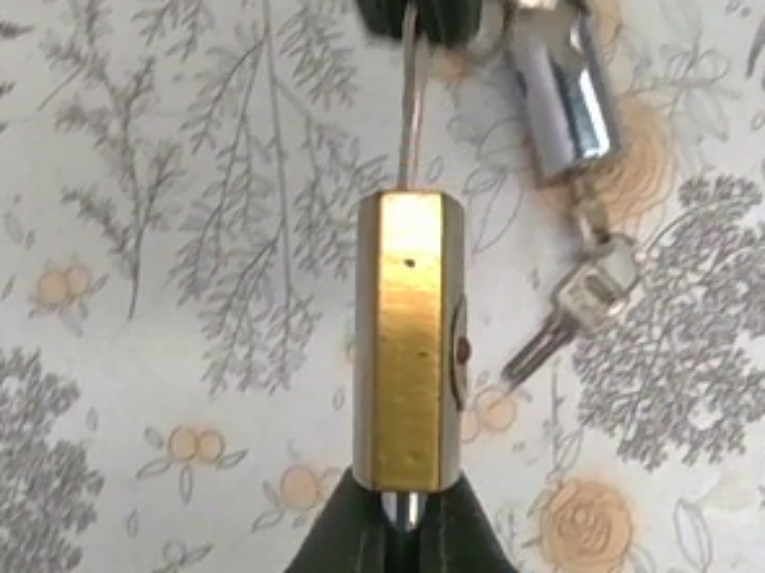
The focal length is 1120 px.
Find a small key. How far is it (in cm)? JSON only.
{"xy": [600, 286], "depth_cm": 31.6}
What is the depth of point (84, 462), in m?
0.329
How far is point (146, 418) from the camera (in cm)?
32.8
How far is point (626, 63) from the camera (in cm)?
32.2
